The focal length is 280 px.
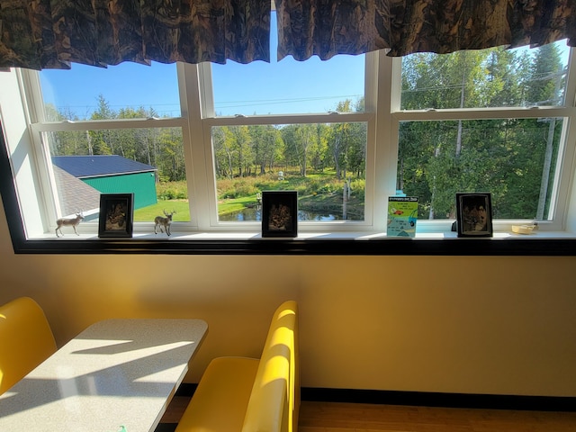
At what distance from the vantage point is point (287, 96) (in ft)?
4.51

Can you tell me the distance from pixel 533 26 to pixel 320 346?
65.1 inches

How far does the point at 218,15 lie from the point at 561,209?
184 cm

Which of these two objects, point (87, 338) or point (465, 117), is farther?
point (465, 117)

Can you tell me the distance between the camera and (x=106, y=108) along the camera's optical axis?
144 cm

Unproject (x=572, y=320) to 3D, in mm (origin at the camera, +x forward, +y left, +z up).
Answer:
(1333, -1361, -501)

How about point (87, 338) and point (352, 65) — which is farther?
point (352, 65)

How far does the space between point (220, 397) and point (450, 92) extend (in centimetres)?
169

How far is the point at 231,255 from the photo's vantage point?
1.38m

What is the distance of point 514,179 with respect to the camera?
1.38m

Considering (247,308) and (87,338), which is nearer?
(87,338)

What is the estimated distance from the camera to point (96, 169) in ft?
4.95

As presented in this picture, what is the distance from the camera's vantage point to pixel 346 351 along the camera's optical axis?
145 cm

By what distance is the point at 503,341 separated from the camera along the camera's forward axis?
4.53 feet

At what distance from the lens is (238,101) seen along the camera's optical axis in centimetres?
140

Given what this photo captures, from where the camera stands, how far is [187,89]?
4.50 feet

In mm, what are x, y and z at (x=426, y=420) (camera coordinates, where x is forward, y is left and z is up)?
(1398, -692, -1026)

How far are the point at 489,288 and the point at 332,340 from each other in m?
0.80

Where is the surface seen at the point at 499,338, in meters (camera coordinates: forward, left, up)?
(1.38, -1.05, -0.61)

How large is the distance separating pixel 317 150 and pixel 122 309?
1.31 metres

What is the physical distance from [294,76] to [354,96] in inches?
12.0
